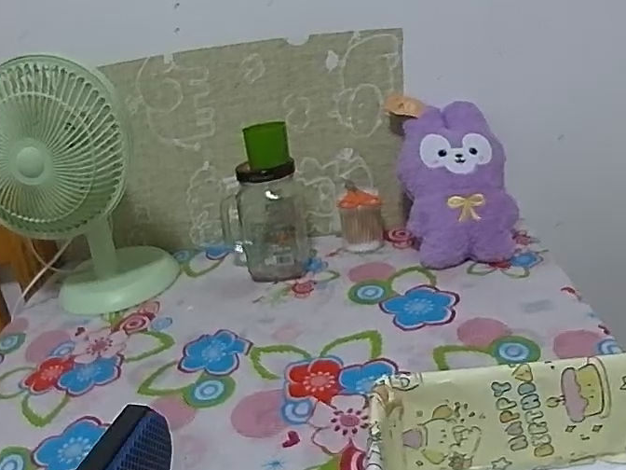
Would someone who claims the purple plush lies right of the image centre be mistaken? No.
If you kept only the pixel columns with index below width / 2, would the purple plush still be visible? No.
